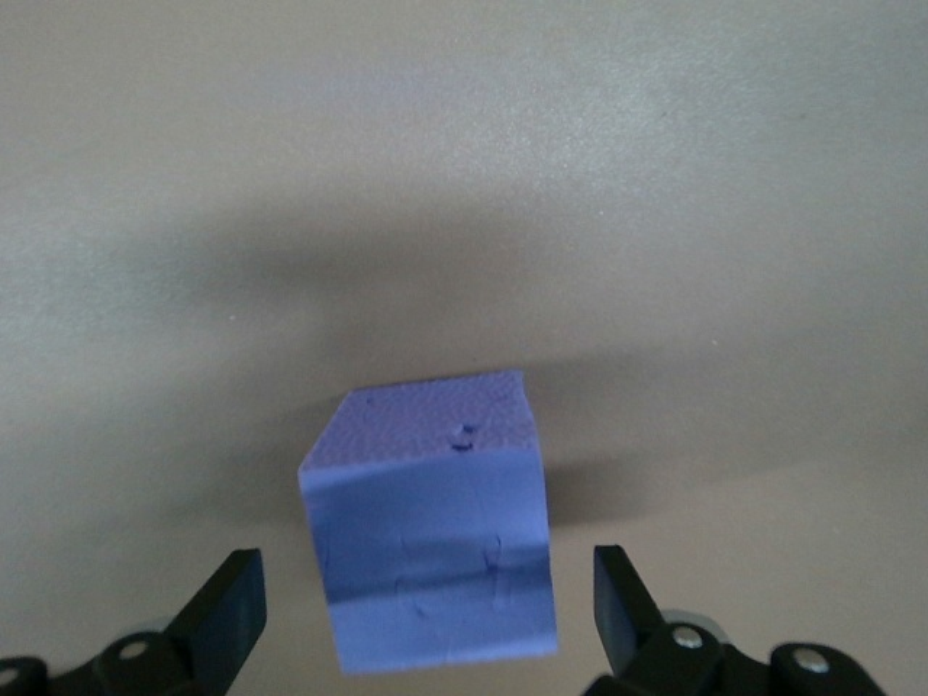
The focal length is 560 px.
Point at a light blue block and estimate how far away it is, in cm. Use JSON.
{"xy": [424, 479], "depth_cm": 13.5}
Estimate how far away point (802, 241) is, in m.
0.176
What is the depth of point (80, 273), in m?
0.180
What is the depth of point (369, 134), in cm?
16.8
